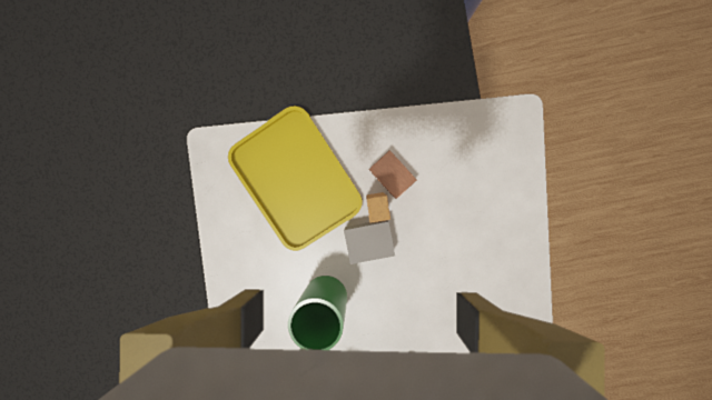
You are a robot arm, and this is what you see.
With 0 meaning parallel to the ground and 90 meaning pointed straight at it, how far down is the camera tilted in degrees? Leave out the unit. 85
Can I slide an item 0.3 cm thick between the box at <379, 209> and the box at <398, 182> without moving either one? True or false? True
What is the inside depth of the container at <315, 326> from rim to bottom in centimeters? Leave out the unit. 7.9
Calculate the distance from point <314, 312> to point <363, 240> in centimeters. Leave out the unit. 12.9
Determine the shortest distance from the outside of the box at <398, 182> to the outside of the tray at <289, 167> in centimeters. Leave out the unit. 2.7
